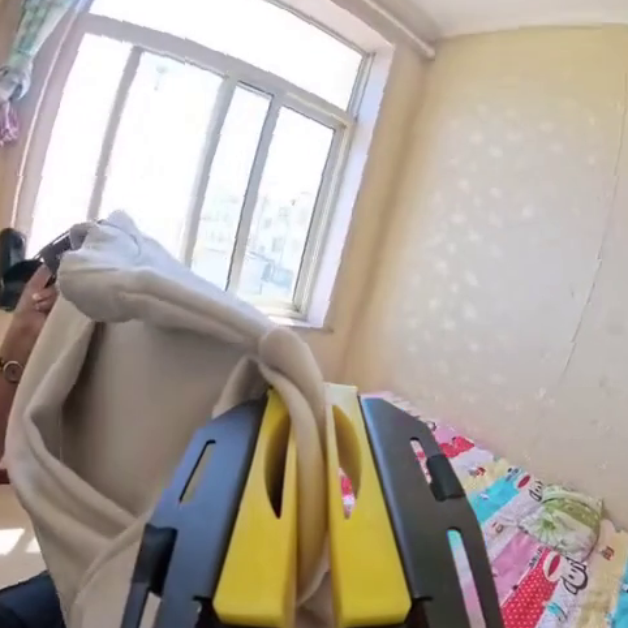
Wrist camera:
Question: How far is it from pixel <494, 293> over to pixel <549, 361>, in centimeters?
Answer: 43.8 cm

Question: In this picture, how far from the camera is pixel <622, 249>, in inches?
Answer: 48.2 in

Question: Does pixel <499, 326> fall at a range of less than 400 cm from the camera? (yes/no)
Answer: Yes

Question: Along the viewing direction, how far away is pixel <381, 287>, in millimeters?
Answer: 2355 mm

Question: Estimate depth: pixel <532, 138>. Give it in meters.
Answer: 1.552 m

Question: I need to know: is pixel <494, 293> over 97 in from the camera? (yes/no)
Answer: No

